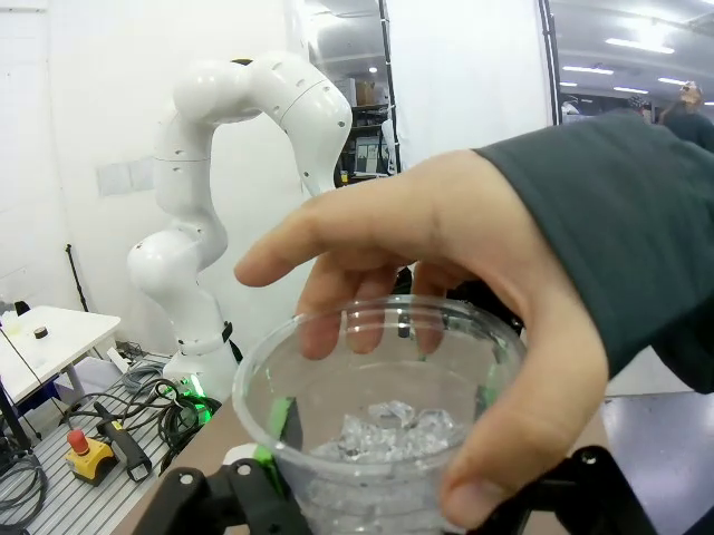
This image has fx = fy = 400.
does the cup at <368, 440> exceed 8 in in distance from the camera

No

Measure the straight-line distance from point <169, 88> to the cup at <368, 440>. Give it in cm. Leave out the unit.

214.9

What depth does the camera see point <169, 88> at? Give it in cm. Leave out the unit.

173.5

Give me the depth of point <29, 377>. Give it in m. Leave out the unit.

0.759

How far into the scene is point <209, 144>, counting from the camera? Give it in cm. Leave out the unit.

65.3

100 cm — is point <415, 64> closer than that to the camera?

No

